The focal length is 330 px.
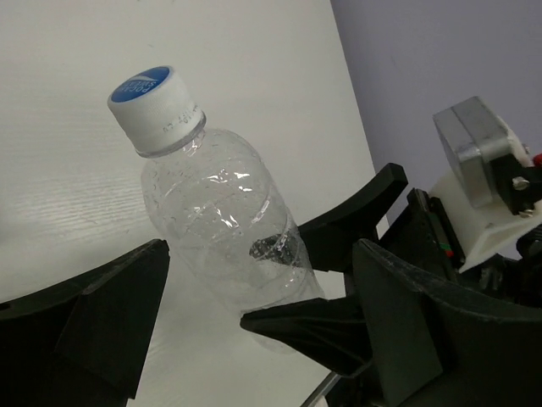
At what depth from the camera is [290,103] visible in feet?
1.692

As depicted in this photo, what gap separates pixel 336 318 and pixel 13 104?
27.9cm

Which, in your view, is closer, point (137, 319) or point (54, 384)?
point (54, 384)

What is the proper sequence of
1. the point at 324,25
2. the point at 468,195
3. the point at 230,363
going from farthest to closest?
the point at 324,25
the point at 230,363
the point at 468,195

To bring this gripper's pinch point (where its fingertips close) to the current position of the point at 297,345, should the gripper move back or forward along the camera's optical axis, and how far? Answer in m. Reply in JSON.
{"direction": "forward", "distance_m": 0.062}

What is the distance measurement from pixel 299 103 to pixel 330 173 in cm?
12.7

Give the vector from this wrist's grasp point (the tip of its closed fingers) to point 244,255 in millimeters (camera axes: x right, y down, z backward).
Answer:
(-9, 8, -23)

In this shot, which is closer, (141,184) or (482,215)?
(482,215)

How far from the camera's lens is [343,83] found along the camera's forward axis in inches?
26.33

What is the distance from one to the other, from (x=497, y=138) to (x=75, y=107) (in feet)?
1.005

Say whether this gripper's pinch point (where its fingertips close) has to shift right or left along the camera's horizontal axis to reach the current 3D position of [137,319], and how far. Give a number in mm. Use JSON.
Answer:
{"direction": "left", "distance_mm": 43}

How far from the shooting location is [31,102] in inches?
10.17

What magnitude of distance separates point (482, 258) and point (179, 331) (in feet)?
0.858

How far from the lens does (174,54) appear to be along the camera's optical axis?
368 millimetres

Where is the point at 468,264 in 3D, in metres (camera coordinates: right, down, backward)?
(0.105, 0.030, -0.176)

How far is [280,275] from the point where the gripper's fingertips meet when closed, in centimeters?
4.6

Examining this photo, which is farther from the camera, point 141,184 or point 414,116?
point 414,116

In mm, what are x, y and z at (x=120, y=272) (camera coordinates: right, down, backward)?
(-49, 21, -106)

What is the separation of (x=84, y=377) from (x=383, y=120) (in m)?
0.738

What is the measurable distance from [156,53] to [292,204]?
0.253 m

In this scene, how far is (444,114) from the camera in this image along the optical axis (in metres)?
0.169

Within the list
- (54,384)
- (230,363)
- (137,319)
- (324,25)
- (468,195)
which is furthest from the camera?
(324,25)

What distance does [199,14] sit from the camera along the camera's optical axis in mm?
409

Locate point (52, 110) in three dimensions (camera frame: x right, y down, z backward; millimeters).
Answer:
(-180, -80, -268)

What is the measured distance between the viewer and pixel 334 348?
0.208 m

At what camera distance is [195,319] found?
13.00 inches

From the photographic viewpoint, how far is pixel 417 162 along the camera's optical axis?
0.691 metres
